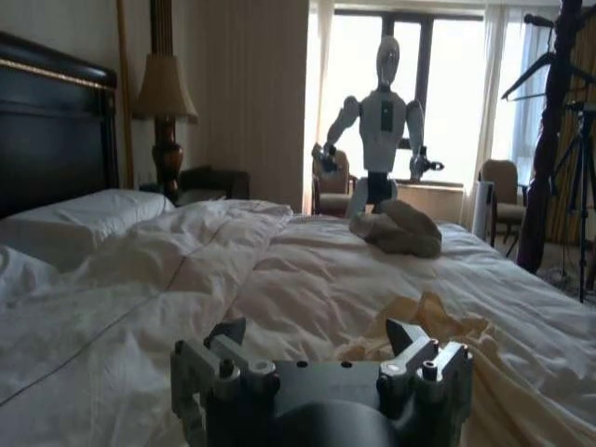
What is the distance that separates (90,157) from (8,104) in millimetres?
453

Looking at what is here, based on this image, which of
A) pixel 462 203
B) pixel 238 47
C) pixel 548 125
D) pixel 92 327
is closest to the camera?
pixel 92 327

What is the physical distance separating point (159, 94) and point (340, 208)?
2030 millimetres

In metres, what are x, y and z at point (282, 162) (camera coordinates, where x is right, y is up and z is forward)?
(-0.232, 0.564, 3.552)

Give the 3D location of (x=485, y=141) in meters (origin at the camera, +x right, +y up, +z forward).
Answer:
(2.647, 0.926, 4.348)

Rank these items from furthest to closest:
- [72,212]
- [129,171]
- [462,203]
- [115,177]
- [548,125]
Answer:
[462,203]
[129,171]
[115,177]
[548,125]
[72,212]

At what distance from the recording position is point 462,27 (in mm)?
4433

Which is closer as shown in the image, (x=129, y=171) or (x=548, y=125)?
(x=548, y=125)

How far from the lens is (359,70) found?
14.747 feet

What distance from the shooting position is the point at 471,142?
4.495 metres

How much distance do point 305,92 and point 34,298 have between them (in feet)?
10.343

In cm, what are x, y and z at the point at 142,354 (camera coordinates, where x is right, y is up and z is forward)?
(-29.4, -17.6, 55.3)

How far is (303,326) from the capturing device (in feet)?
2.481

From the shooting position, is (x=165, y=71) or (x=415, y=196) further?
(x=415, y=196)

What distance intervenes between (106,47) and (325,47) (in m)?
3.136

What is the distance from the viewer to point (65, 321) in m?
0.621

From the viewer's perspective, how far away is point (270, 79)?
3.497 m

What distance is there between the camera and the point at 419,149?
1930 millimetres

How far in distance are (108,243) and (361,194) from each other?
145.8 cm

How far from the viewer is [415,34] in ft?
14.741

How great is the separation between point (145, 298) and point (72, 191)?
1.242m

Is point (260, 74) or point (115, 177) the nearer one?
point (115, 177)

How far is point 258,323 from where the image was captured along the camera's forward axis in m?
0.753
